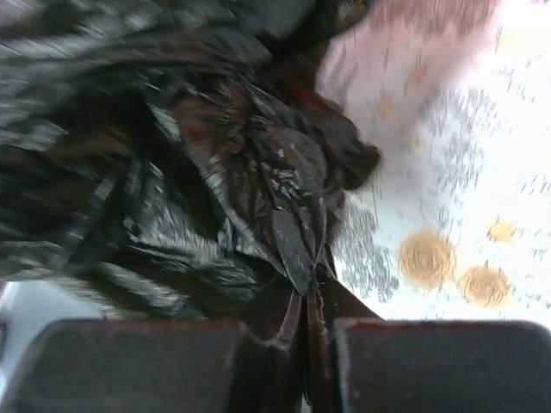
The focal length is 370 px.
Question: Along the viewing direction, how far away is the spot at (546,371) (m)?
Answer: 0.029m

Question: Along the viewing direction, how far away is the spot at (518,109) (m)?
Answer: 0.232m

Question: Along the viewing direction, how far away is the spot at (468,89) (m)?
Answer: 0.255m

